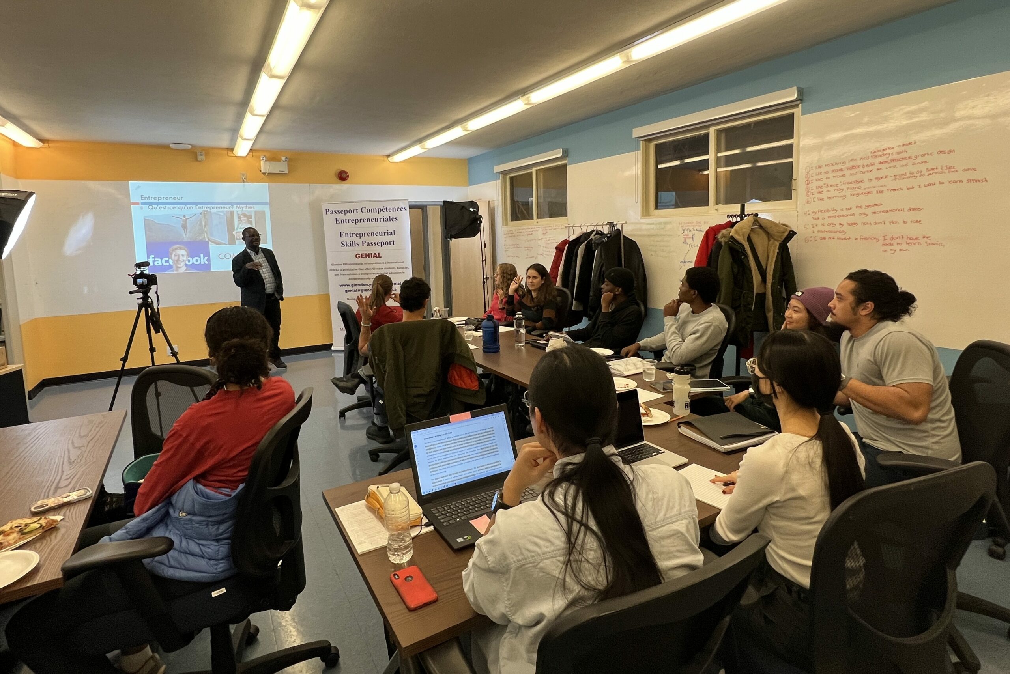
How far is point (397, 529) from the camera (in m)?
1.412
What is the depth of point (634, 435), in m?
1.955
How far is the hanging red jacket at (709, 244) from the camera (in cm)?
436.3
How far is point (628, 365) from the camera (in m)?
3.168
